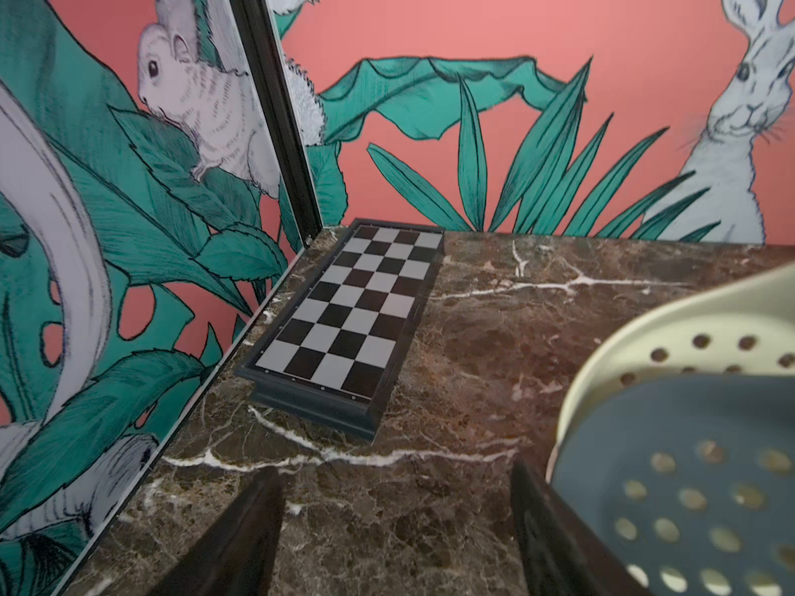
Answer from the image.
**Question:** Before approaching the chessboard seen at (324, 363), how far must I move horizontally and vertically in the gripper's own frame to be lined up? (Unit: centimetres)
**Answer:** 5.8 to the left, 8.9 down

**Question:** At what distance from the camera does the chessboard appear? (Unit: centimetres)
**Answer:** 28.1

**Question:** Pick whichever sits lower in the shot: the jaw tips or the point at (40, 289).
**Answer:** the jaw tips

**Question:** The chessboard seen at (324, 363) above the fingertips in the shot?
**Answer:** yes

